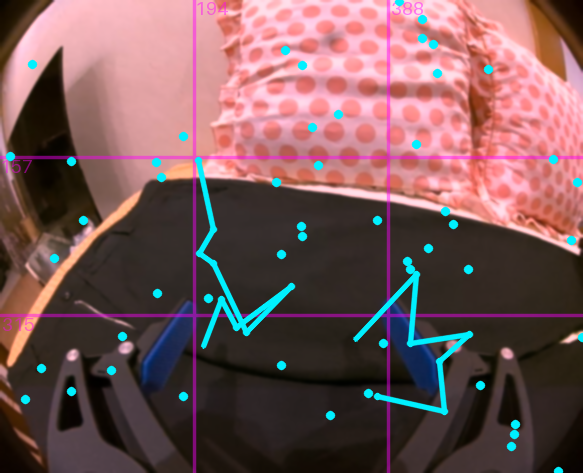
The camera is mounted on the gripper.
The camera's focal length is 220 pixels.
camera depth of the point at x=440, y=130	9.6 inches
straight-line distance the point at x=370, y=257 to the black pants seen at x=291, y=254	2.7 inches
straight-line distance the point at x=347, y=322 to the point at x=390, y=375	1.8 inches
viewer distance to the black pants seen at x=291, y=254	7.5 inches
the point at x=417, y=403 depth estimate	3.7 inches
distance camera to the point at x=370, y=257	7.2 inches
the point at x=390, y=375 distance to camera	4.3 inches
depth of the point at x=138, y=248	8.4 inches
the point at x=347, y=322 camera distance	5.3 inches
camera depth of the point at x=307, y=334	5.1 inches
